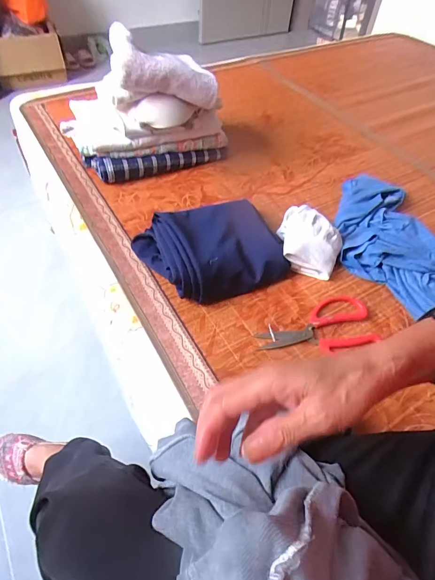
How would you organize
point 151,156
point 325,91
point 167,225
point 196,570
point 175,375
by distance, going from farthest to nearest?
point 325,91 → point 151,156 → point 167,225 → point 175,375 → point 196,570

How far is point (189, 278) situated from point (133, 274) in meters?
0.108

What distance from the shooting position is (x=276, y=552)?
19.9 centimetres

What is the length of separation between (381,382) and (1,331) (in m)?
1.203

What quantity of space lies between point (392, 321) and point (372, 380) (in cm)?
37.6

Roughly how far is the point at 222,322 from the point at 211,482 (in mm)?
268

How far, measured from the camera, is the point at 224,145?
2.665ft

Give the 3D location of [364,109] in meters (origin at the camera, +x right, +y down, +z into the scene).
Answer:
(0.418, -0.512, 1.014)

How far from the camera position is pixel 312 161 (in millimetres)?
845

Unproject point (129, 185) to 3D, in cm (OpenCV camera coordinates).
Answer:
(-18.4, -21.7, 74.5)

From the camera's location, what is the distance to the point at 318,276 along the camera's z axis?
60.7 cm

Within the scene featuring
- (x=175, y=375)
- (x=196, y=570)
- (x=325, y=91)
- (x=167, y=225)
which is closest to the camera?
(x=196, y=570)

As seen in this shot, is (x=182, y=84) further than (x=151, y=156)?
No

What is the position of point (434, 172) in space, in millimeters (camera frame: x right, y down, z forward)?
(511, -276, 842)

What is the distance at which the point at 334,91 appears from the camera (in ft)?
3.542

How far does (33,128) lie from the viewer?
2.853 ft

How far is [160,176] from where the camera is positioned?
76.9cm

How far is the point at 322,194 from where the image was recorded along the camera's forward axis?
2.525 feet

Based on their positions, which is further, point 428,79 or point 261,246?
point 428,79

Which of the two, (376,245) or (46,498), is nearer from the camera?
(46,498)

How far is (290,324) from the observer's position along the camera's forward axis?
553 mm

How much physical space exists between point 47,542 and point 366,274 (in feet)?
1.839

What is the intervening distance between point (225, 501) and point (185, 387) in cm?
20.4
